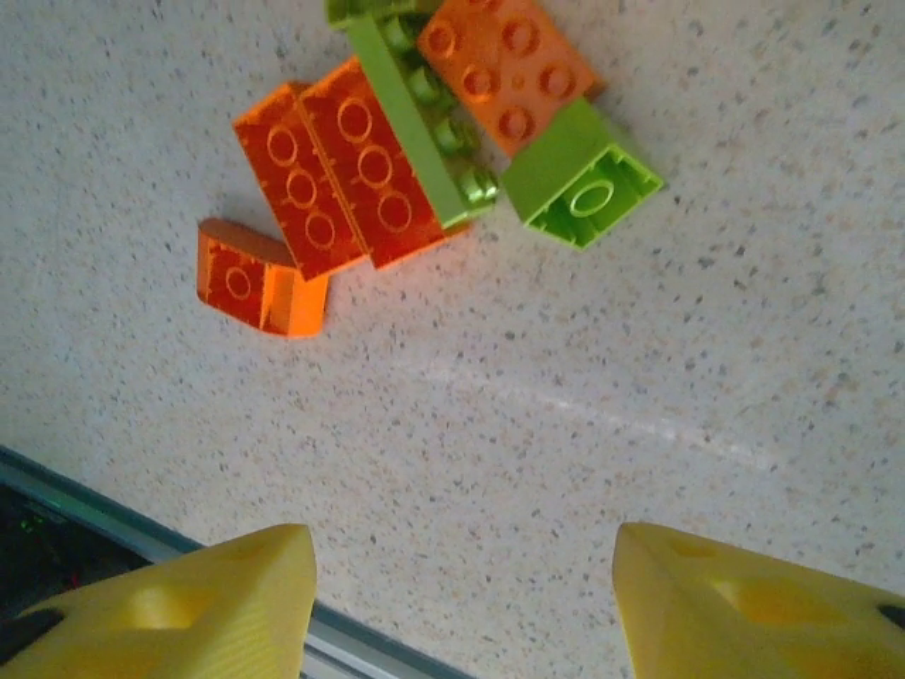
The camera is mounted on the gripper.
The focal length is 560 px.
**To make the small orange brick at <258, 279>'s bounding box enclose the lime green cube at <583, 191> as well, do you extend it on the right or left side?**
right

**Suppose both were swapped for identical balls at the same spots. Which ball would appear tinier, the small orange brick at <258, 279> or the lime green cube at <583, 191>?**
the small orange brick

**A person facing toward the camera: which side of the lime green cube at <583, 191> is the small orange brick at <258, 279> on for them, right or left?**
right

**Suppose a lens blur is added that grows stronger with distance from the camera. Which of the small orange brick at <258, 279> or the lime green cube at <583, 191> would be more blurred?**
the small orange brick

